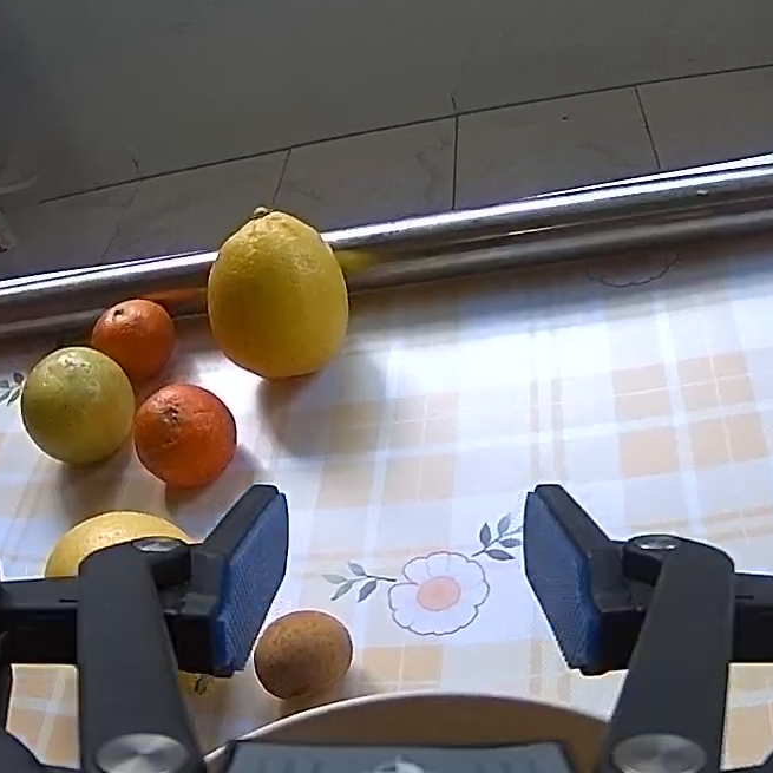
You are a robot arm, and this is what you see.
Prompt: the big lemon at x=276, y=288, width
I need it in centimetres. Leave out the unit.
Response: 5.4

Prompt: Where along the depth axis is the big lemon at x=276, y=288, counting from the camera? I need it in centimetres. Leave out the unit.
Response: 32.6

